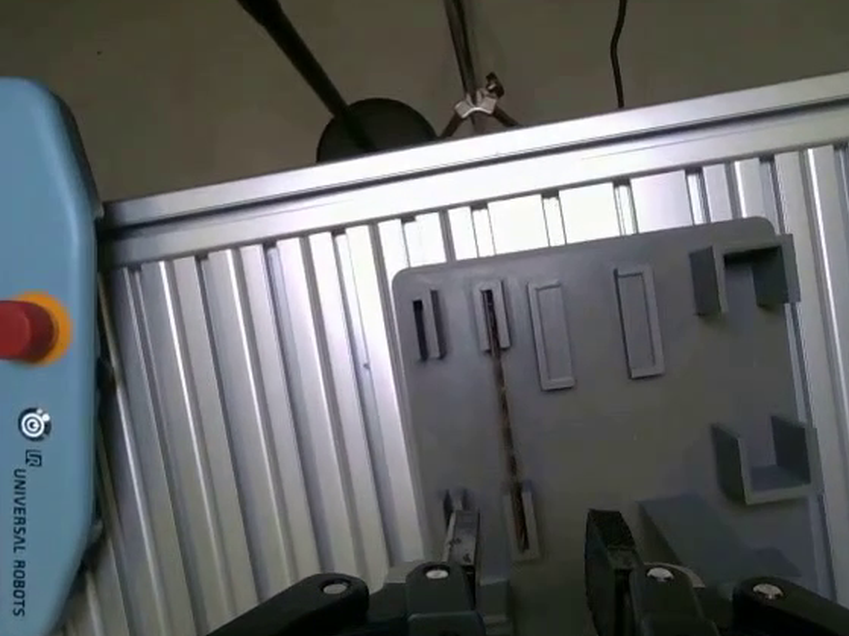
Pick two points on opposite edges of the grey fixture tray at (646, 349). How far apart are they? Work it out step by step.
Real size ≈ 20.8 cm
Edges: (415, 464), (795, 408)
Size in the image = √((795 − 415)² + (464 − 408)²) = 384 px
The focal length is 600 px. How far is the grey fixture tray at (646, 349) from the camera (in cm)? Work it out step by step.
Distance from the camera = focal length × real size ÷ size in the image = 600 × 20.8 ÷ 384 = 32.5 cm
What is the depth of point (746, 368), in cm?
32.1
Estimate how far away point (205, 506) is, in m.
0.342
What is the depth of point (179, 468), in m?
0.342
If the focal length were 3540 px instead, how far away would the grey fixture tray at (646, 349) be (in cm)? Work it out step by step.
Distance from the camera = focal length × real size ÷ size in the image = 3540 × 20.8 ÷ 384 = 191.8 cm
